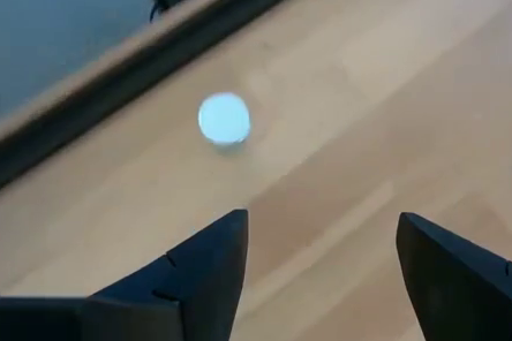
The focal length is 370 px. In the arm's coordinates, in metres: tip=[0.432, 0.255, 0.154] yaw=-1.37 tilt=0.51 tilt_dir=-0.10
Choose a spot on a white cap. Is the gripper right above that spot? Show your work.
White cap: at (224, 120)
Spot straight below the gripper: (269, 221)
Offset right in the picture ≈ -0.032 m
Offset up in the picture ≈ 0.053 m
Picture right, in the arm's axes = (cos(yaw), sin(yaw)) = (cos(-1.37), sin(-1.37)) = (0.199, -0.980)
Picture up, in the arm's axes = (-sin(yaw), cos(yaw)) = (0.980, 0.199)
Move = offset right × picture right + offset up × picture up = -0.032 × (0.199, -0.980) + 0.053 × (0.980, 0.199) = (0.046, 0.042) m
New position = tip + move = (0.432, 0.255) + (0.046, 0.042) = (0.478, 0.297) m
Length of the move = √(0.046² + 0.042²) = 0.062 m
Lined up (within 0.02 m)? 0.062 ≥ 0.02, so no
